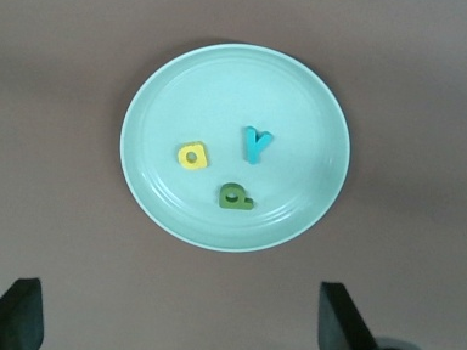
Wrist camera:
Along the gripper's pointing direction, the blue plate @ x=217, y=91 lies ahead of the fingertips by 25 centimeters.
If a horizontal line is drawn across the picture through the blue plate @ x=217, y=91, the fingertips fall below it.
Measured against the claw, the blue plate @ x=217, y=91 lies right.
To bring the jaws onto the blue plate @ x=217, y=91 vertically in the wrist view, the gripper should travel 6 centimeters up.
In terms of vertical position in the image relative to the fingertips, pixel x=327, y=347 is further down.
